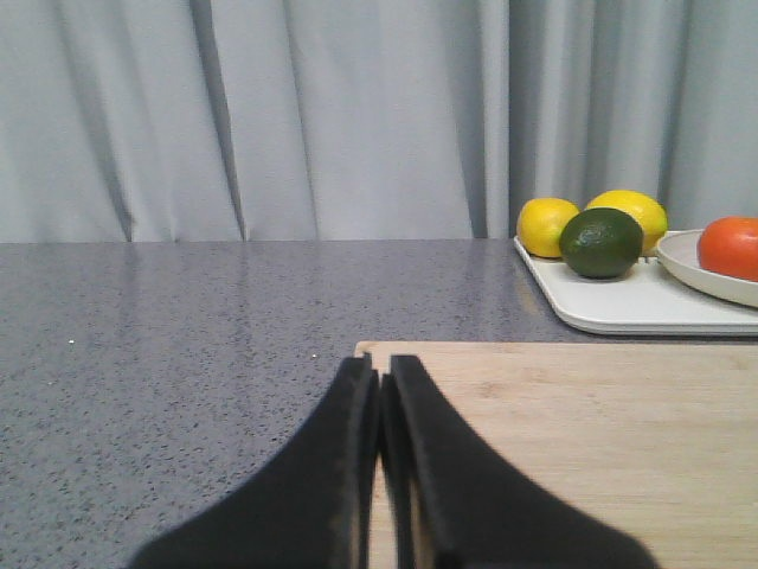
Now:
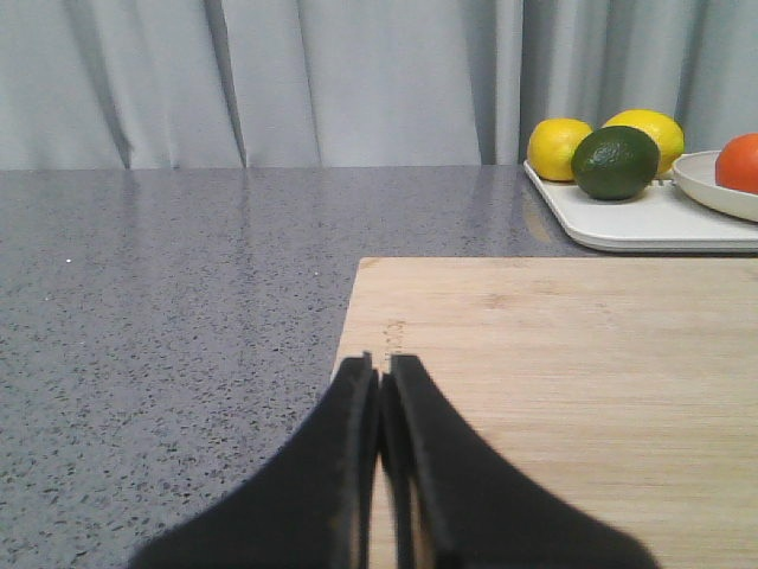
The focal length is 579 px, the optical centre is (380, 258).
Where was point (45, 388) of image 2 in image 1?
[49, 479]
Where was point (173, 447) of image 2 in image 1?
hidden
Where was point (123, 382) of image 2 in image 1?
[126, 473]
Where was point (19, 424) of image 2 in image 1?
[24, 519]
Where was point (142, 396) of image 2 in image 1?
[144, 489]
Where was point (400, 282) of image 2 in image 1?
hidden
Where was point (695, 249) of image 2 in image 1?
[681, 332]
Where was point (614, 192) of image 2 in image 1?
[601, 271]
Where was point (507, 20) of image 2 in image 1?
[496, 105]
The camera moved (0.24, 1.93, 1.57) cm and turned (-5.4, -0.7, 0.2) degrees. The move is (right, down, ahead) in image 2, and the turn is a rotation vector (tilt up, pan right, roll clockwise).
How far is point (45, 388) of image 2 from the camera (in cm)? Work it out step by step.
Match in image 1: (49, 479)
Lens distortion: small
With the camera's turn undone = (49, 479) rotated by (5.4, 0.7, -0.2) degrees = (69, 418)
Disparity in y = 418 - 388 = 30 px
Pixels from centre = 418 - 258 = 160 px
Depth = (focal length · move down - pixels from centre · move ahead) / disparity = (579 · 1.93 - 160 · 1.57) / 30 = (1117.47 - 251.2) / 30 = 866.27 / 30 = 28.9 cm
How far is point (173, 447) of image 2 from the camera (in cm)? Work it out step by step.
Match in image 1: hidden, so can't triangulate
Depth ≈ 23.8 cm
